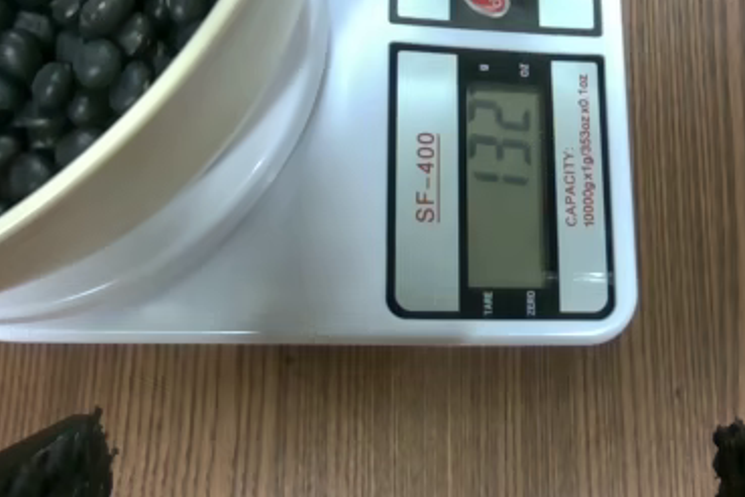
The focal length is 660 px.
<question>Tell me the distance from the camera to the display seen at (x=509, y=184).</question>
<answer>0.161 m.</answer>
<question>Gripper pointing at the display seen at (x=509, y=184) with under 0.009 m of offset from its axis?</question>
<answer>No.</answer>
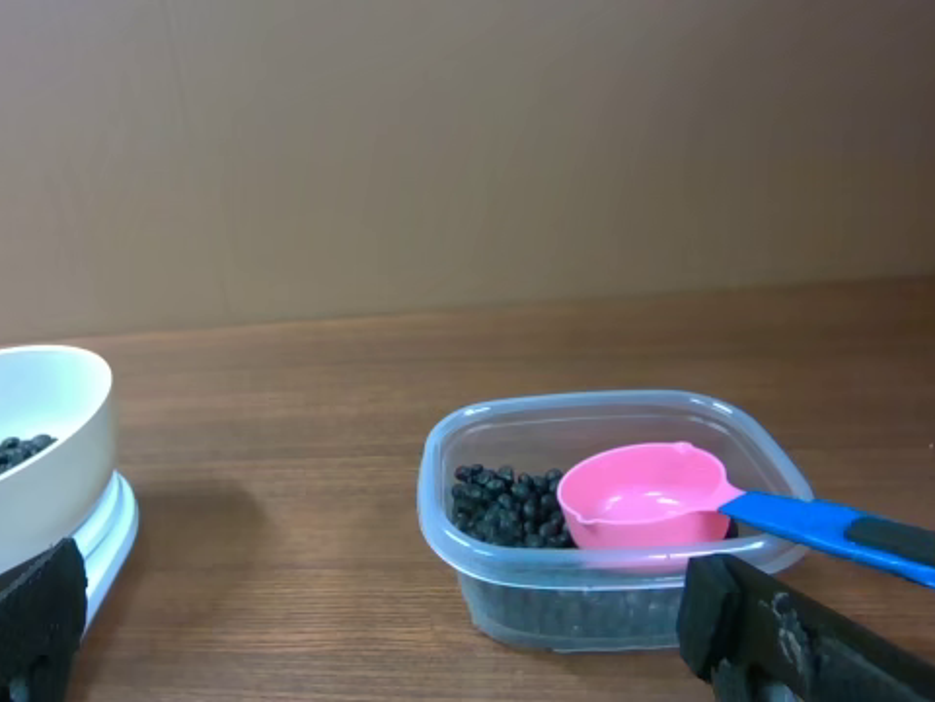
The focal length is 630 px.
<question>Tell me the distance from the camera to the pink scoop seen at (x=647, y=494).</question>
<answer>0.294 m.</answer>
